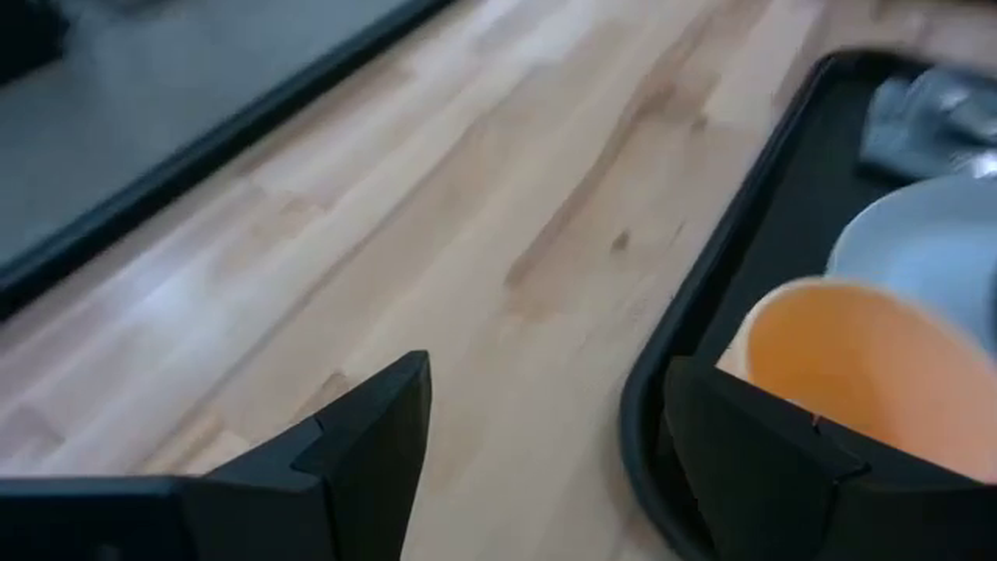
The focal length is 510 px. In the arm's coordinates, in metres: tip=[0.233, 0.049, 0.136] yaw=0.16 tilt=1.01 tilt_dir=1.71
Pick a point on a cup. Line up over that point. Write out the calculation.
Cup: pixel (838, 348)
Going straight down, the gripper lands at: (517, 529)
Error right in the image ≈ 0.125 m
Error up in the image ≈ 0.051 m
Image right, in the arm's axes = (cos(yaw), sin(yaw)) = (cos(0.16), sin(0.16)) = (0.987, 0.159)
Image up, in the arm's axes = (-sin(yaw), cos(yaw)) = (-0.159, 0.987)
Move = error right * image right + error up * image up = 0.125 * (0.987, 0.159) + 0.051 * (-0.159, 0.987) = (0.115, 0.070) m
New position = tip + move = (0.233, 0.049) + (0.115, 0.070) = (0.348, 0.119) m
Distance to move = sqrt(0.115^2 + 0.070^2) = 0.135 m
Lined up before the move (within 0.02 m)? 0.135 >= 0.02, so no
